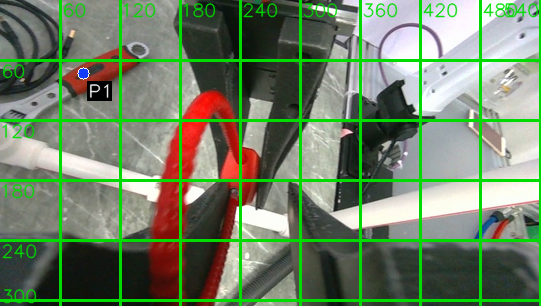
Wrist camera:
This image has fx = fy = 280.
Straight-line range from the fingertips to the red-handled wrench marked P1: thirty-five centimetres.
